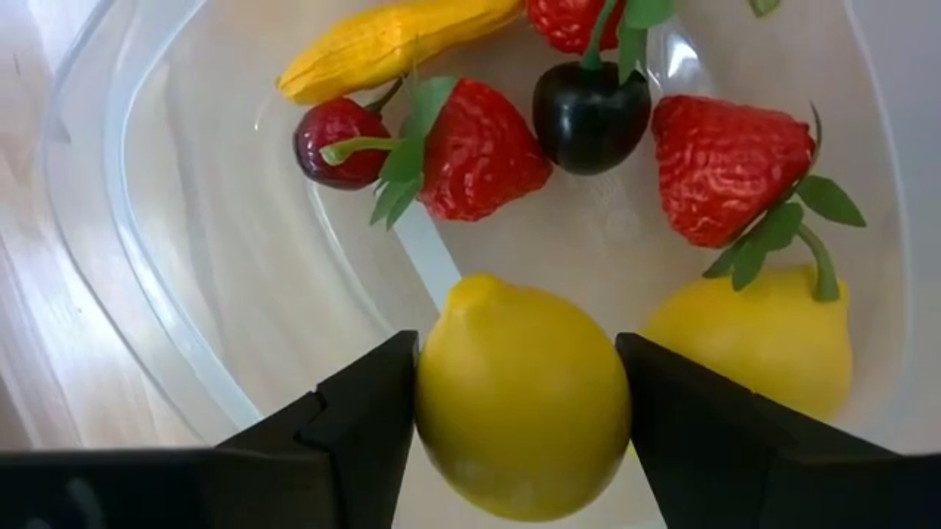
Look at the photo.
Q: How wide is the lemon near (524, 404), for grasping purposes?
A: Approx. 1.7 in.
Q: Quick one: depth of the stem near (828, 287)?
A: Approx. 4.3 in.
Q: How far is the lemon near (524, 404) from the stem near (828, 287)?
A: Approx. 3.2 in.
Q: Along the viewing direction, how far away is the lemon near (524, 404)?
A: Approx. 3.2 in.
